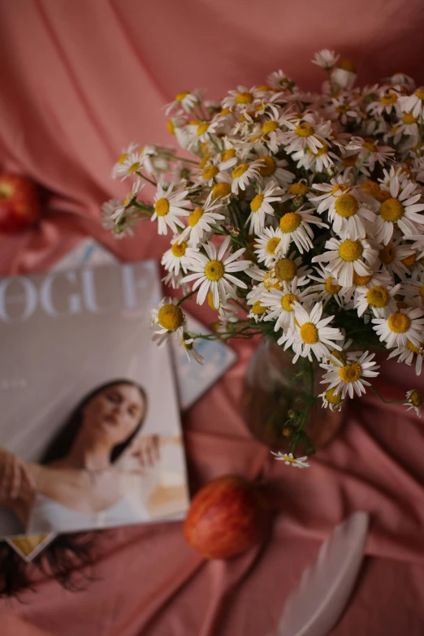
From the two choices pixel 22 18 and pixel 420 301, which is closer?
pixel 420 301

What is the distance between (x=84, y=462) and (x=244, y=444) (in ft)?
0.72

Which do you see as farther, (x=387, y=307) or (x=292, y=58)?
(x=292, y=58)

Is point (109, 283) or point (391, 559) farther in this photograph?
point (109, 283)

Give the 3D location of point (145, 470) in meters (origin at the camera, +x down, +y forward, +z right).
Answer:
(0.20, 0.65, -0.09)

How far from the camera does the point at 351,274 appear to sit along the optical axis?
35 centimetres

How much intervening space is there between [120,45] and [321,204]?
55 centimetres

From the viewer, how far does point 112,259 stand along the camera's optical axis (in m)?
0.84

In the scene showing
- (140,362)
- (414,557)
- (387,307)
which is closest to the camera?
(387,307)

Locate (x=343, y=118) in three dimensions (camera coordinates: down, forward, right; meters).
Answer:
(-0.19, 0.46, 0.13)

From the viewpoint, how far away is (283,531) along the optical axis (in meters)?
0.61

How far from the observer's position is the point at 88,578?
0.59 m

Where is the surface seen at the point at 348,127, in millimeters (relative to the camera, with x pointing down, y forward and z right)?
(-191, 486, 136)

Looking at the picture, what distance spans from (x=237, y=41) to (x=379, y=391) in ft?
1.77

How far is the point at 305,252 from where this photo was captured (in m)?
0.41

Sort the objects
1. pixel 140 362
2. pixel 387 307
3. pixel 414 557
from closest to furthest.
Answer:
1. pixel 387 307
2. pixel 414 557
3. pixel 140 362

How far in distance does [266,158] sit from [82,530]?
19.7 inches

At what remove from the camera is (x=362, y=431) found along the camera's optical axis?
26.6 inches

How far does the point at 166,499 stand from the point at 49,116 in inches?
26.0

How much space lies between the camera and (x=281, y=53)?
66 centimetres

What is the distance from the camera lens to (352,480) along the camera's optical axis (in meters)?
0.64

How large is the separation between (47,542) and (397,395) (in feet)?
1.68

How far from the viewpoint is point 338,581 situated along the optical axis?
0.56 m
